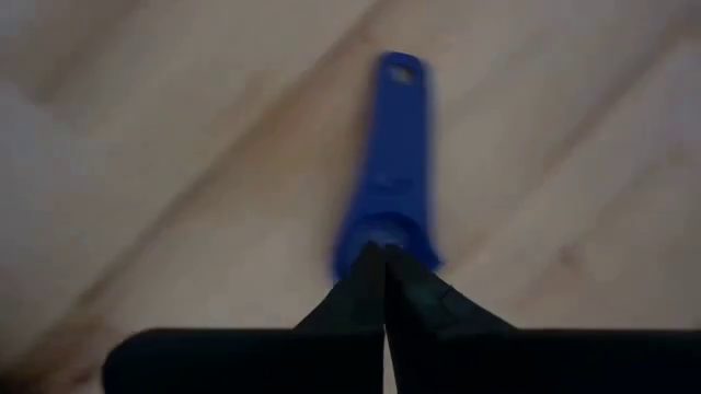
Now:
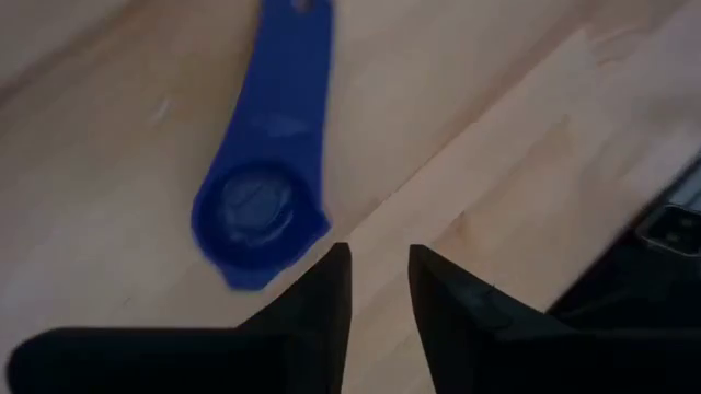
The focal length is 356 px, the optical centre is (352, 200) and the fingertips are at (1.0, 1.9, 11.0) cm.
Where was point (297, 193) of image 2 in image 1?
[411, 234]
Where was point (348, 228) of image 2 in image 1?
[461, 262]
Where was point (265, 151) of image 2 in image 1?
[385, 202]
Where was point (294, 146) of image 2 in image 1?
[404, 198]
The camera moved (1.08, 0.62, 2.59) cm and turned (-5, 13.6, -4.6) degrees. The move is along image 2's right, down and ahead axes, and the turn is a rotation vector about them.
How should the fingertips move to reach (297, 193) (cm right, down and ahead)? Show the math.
In image 1: (411, 234)
Lens distortion: small
With the camera's turn undone = (411, 234) rotated by (5, -13.6, 4.6) degrees = (324, 204)
Parallax in x = 324 - 297 = 27 px
Pixels from centre = 324 - 352 = -28 px
Depth = (focal length * move right - pixels from centre * move ahead) / parallax = (356 * 1.08 - (-28) * 2.59) / 27 = (384.48 - (-72.52)) / 27 = 457 / 27 = 16.9 cm
Right of the camera = (x - centre x) * depth / focal length = (297 - 352) * 16.9 / 356 = -2.6 cm
Down from the camera = (y - centre y) * depth / focal length = (193 - 200) * 16.9 / 356 = -0.3 cm
Offset = (right, down, depth) - fingertips = (-2.6, -0.3, 16.9) - (1.0, 1.9, 11.0) = (-3.6, -2.2, 5.9) cm
Between the fingers? no
